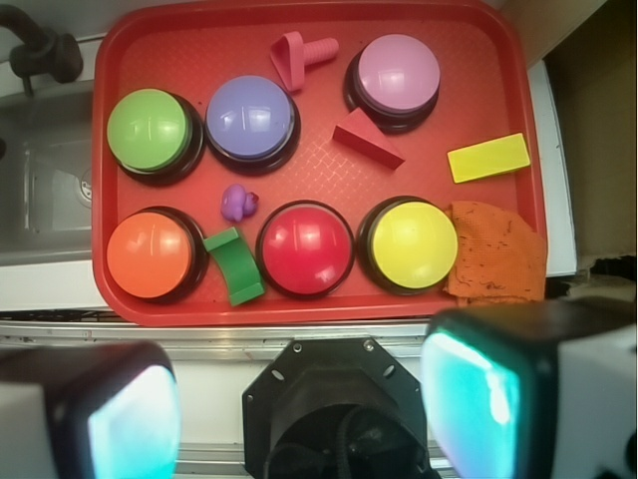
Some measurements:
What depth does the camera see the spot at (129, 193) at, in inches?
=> 12.1 in
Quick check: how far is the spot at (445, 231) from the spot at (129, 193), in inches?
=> 11.4 in
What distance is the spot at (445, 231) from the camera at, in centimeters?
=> 27.3 cm
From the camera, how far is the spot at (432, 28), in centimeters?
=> 31.5 cm
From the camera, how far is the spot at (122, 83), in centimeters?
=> 31.1 cm
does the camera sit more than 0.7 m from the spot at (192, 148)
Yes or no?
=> no
